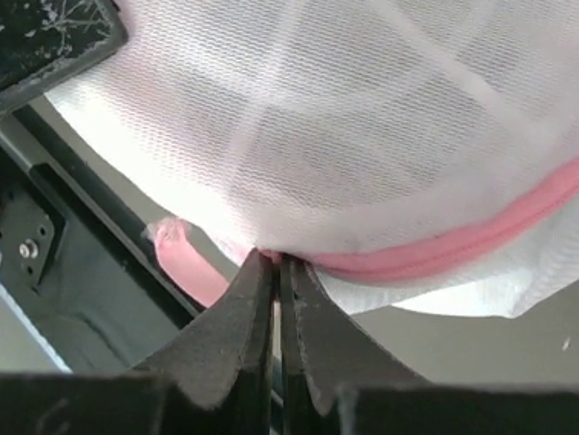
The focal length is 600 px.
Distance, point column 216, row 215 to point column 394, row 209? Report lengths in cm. 3.9
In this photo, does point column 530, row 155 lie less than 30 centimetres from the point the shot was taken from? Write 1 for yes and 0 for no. 1
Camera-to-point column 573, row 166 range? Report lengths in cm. 13.1
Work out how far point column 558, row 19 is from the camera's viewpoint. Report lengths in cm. 12.4
